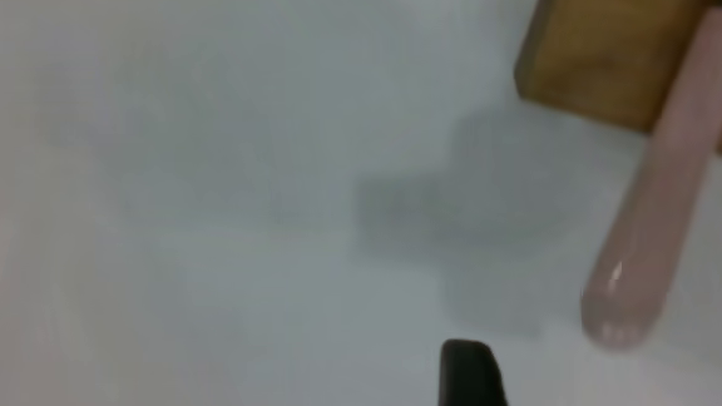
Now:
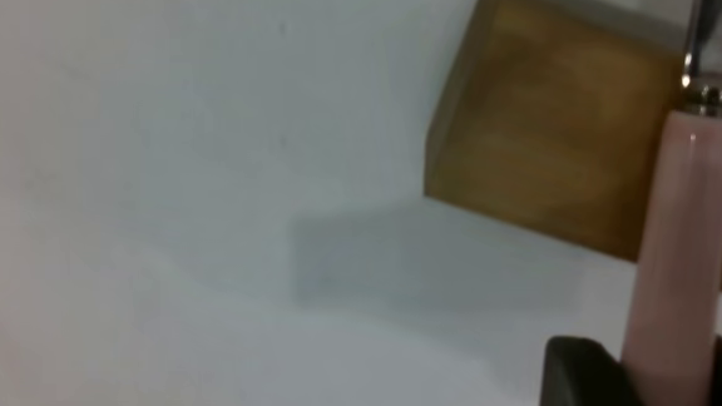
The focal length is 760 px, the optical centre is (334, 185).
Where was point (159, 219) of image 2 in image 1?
[275, 153]
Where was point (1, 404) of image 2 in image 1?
[140, 321]
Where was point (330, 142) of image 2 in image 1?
[418, 79]
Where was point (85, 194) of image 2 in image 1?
[215, 133]
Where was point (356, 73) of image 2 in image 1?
[440, 18]
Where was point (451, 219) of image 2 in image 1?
[523, 142]
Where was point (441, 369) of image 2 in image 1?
[516, 277]
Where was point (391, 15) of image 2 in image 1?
out of view
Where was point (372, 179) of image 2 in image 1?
[454, 110]
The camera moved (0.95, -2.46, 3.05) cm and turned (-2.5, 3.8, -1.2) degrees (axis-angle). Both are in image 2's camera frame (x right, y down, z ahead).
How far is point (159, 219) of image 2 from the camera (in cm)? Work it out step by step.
In image 1: (275, 153)
Lens distortion: small
Without the rotation = (275, 153) rotated by (2.5, -3.8, 1.2) degrees = (225, 118)
Shift in y = 118 - 219 = -101 px
Pixels from centre = 118 - 185 = -67 px
Depth = (focal length · move down - pixels from centre · move ahead) / shift = (760 · (-2.46) - (-67) · 3.05) / (-101) = (-1869.6 - (-204.35)) / (-101) = -1665.25 / (-101) = 16.5 cm
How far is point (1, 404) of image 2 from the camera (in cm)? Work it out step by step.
In image 1: (140, 321)
Lens distortion: small
Without the rotation = (140, 321) rotated by (2.5, -3.8, 1.2) degrees = (84, 285)
Shift in y = 285 - 404 = -119 px
Pixels from centre = 285 - 185 = 100 px
Depth = (focal length · move down - pixels from centre · move ahead) / shift = (760 · (-2.46) - 100 · 3.05) / (-119) = (-1869.6 - 305) / (-119) = -2174.6 / (-119) = 18.3 cm
